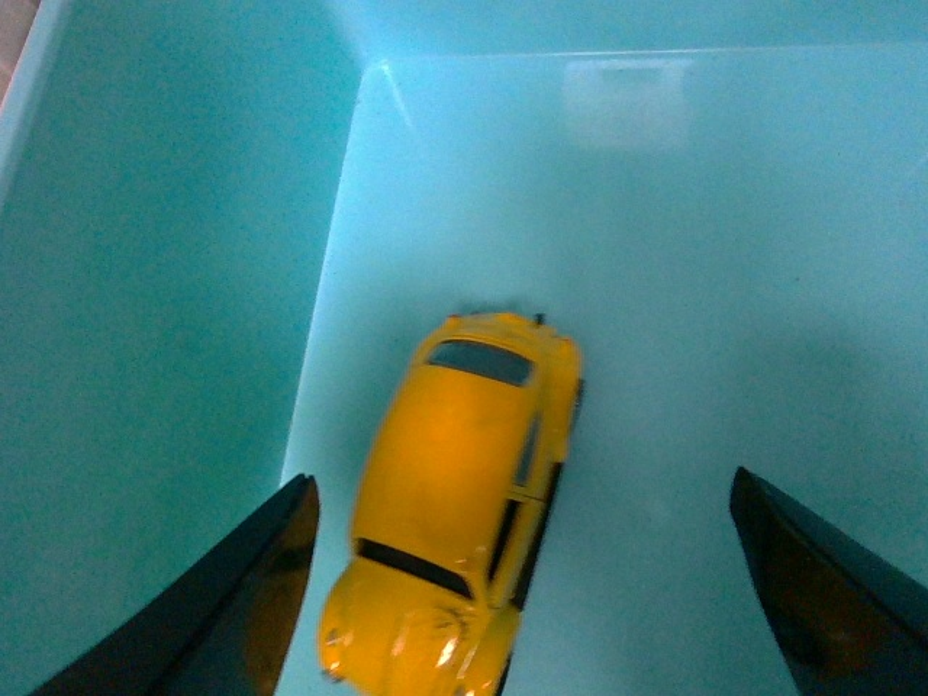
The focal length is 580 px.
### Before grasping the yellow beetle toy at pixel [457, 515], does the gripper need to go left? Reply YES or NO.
YES

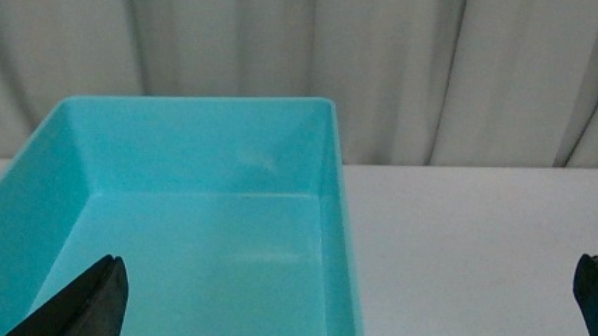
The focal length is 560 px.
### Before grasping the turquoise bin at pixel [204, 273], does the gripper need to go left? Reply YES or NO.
YES

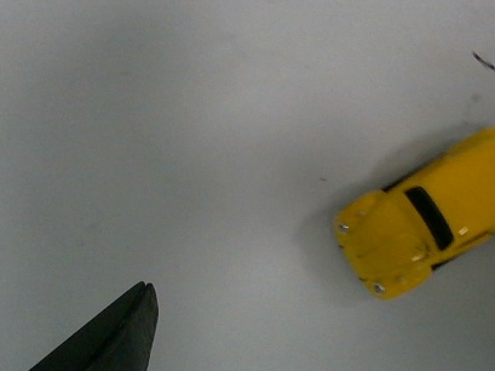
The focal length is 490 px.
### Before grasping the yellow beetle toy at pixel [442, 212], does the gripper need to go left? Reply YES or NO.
NO

